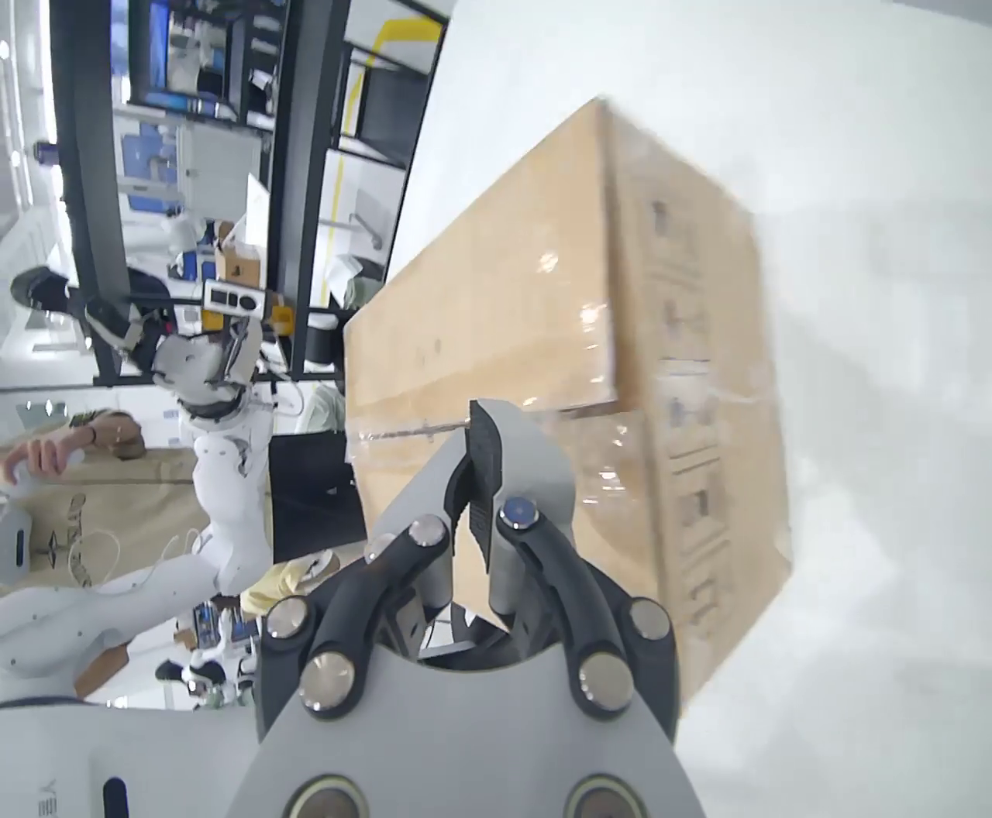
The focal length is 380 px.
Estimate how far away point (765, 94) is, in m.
0.22
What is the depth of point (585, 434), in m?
0.17
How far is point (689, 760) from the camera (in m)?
0.29
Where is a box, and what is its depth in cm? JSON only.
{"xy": [594, 293], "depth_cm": 15.6}
